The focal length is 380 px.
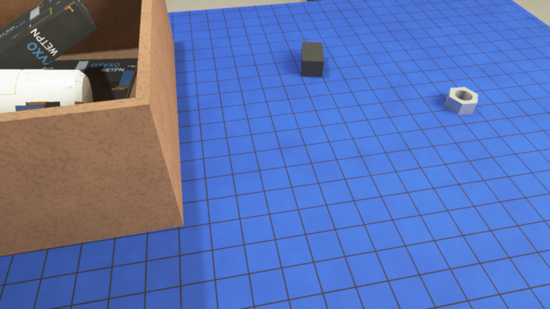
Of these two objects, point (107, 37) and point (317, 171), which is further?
point (107, 37)

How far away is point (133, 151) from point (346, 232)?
0.774 ft

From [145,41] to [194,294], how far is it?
248 mm

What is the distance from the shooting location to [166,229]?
421 mm

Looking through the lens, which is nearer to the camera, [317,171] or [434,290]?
[434,290]

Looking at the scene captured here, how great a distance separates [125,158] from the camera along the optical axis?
1.108 ft

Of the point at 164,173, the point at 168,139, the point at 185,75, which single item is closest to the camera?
the point at 164,173

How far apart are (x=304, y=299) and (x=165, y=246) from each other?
0.154 meters

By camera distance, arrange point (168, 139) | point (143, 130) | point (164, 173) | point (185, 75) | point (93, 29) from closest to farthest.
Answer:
1. point (143, 130)
2. point (164, 173)
3. point (168, 139)
4. point (93, 29)
5. point (185, 75)

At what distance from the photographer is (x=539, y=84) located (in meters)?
0.617

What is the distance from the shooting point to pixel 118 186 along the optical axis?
0.360 metres

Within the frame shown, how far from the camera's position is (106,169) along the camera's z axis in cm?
34.2

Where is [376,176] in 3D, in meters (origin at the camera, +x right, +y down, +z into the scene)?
(0.126, 0.027, 0.478)

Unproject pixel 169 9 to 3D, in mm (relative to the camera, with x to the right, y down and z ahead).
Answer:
(-668, -920, 2441)

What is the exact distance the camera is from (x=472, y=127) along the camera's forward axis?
544mm

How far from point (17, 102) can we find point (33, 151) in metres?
0.101

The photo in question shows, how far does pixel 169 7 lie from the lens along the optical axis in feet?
8.087

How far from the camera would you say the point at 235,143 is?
516 millimetres

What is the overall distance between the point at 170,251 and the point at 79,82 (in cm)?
20.0

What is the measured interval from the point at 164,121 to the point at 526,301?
393 millimetres

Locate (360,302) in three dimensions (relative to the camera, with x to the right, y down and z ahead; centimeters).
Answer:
(8.1, 14.1, 36.7)

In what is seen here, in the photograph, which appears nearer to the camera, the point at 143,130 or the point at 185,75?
the point at 143,130

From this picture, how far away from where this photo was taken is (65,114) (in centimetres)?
29.4
